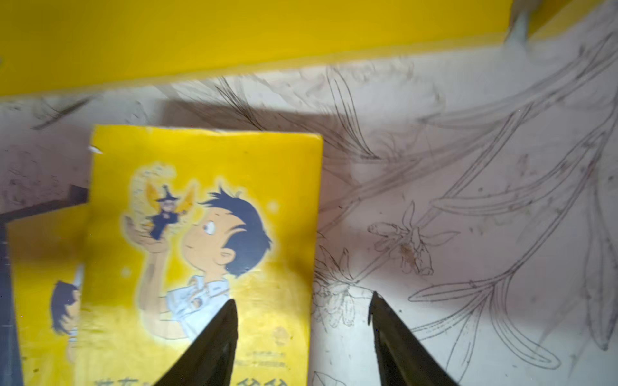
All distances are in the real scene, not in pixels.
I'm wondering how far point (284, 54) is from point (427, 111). about 9.3 cm
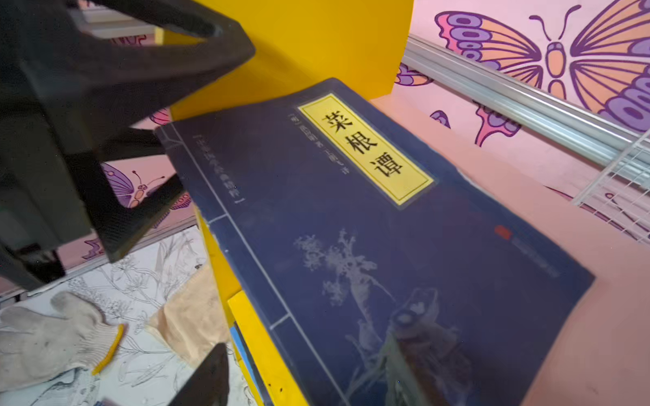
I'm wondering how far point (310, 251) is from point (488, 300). about 7.7 cm
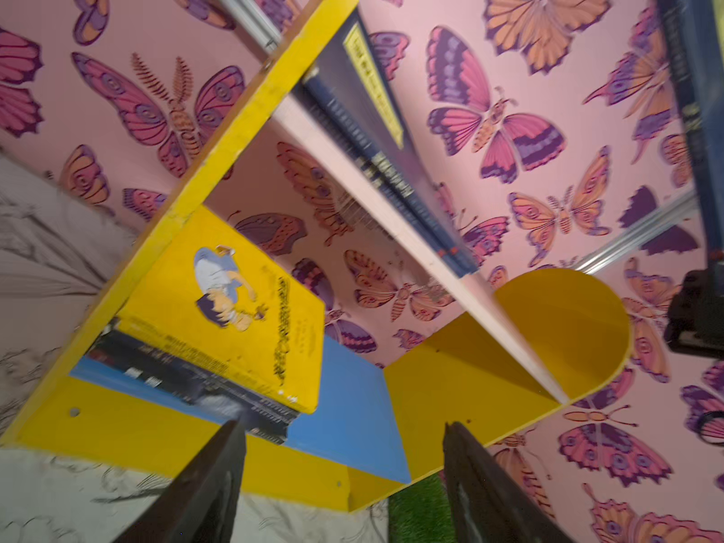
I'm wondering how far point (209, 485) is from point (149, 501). about 39.2 cm
